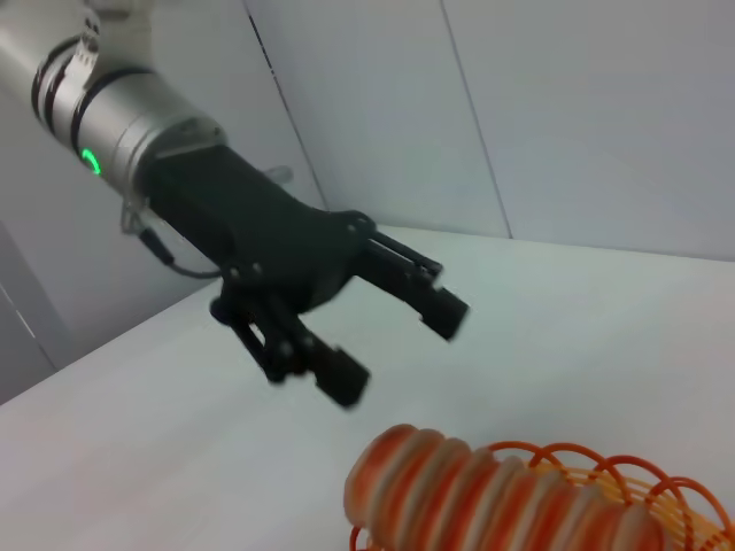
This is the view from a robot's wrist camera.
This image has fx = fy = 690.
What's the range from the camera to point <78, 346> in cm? 97.8
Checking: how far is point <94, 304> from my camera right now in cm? 97.3
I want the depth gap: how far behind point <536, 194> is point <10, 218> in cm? 23.9
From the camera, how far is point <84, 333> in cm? 97.6
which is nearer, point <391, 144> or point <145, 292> point <391, 144>
